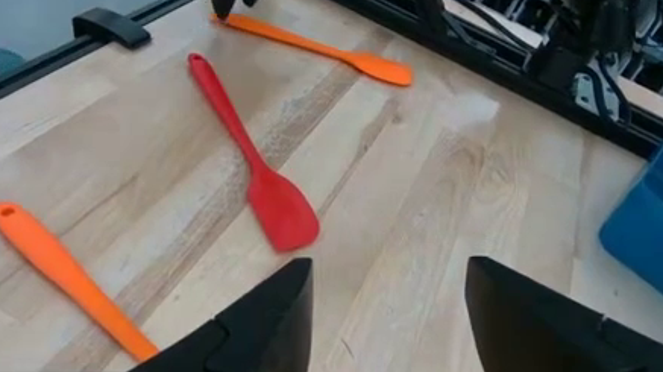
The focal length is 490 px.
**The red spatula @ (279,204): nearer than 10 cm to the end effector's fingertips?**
nope

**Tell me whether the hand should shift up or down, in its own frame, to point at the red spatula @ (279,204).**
down

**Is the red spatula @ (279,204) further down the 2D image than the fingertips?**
nope

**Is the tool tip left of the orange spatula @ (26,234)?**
nope

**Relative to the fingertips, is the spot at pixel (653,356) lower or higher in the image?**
lower

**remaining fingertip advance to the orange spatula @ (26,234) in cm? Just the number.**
14.8

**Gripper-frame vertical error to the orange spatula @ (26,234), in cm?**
6.0 down

